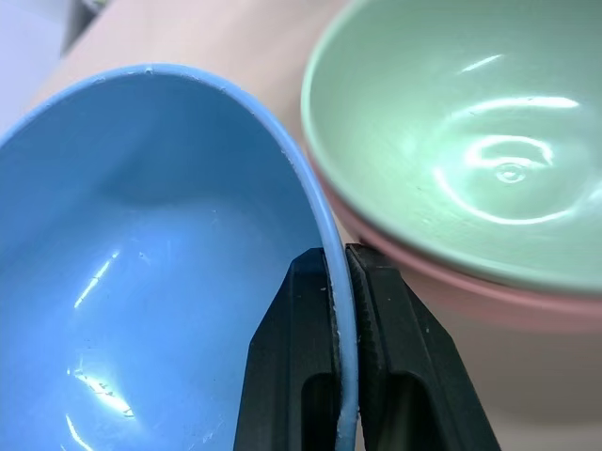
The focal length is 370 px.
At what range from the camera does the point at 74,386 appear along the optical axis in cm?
13.9

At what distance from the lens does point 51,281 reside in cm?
14.5

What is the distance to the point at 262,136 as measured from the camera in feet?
0.29

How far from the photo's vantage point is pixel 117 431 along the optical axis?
0.13 m

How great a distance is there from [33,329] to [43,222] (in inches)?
1.66

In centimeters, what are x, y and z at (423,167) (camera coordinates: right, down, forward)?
(5.7, -2.8, 17.6)

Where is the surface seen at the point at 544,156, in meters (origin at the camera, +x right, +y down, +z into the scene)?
(0.100, -0.029, 0.154)

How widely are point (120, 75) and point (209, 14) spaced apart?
342mm

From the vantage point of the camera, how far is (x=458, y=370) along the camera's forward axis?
0.06m

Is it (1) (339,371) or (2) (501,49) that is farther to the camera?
(2) (501,49)

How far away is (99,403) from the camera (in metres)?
0.14

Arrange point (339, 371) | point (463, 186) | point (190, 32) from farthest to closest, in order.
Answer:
point (190, 32) → point (463, 186) → point (339, 371)

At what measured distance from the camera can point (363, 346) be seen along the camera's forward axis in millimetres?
65

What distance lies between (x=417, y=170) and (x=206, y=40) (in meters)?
0.30

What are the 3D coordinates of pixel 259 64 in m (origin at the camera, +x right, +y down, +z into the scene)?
(-0.035, -0.133, 0.303)

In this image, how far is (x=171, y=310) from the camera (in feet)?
0.45

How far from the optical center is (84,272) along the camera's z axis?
14.8 cm

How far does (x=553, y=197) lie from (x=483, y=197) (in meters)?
0.03

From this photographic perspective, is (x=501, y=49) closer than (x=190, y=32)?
Yes

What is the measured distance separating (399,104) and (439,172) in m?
0.04

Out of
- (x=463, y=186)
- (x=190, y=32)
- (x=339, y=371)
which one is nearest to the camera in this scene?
(x=339, y=371)
